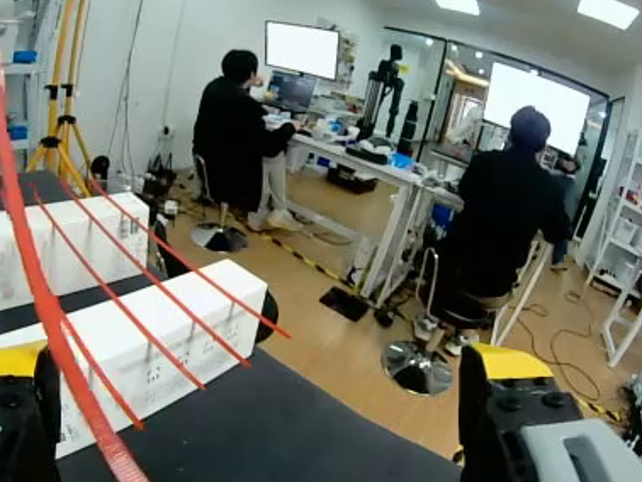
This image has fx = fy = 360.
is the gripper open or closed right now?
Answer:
it's open, with its two jaws set wide apart.
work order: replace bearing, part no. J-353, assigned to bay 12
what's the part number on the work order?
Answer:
J-353
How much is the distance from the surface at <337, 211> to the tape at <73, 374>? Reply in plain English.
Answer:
My estimate is 10.7 feet.
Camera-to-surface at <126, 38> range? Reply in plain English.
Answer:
About 6.6 feet.
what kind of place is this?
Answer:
a workshop or lab room
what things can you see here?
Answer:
white boxes, red strands, two seated people, stools, desks, monitors, a yellow tripod, shelves, cables
